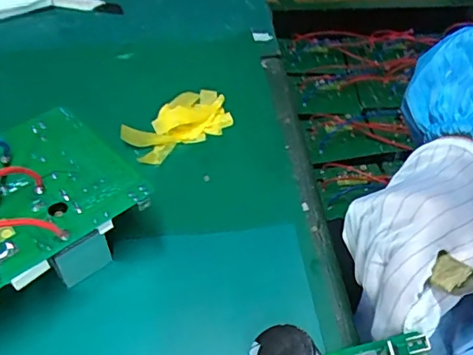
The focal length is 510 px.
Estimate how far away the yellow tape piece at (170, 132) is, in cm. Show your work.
Edges: (125, 143), (224, 96)
Physical size ≈ 9.2 cm
Size in pixels = √((224 - 125)² + (143 - 96)²) = 110 px
Depth = focal length · physical size / size in pixels = 510 · 9.2 / 110 = 42.7 cm
